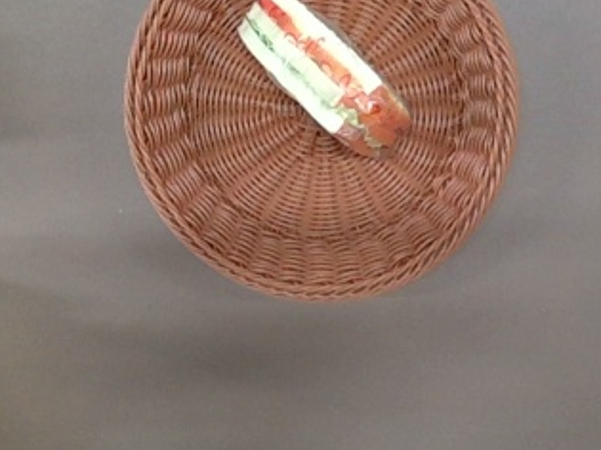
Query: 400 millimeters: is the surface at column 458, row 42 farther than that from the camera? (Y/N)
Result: Y
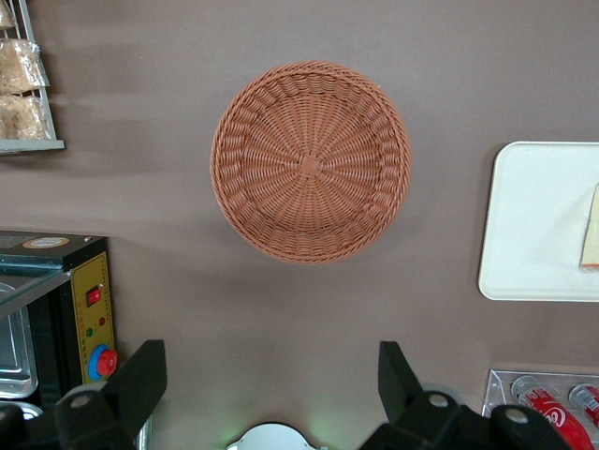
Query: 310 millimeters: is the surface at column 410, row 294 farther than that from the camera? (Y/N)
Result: Y
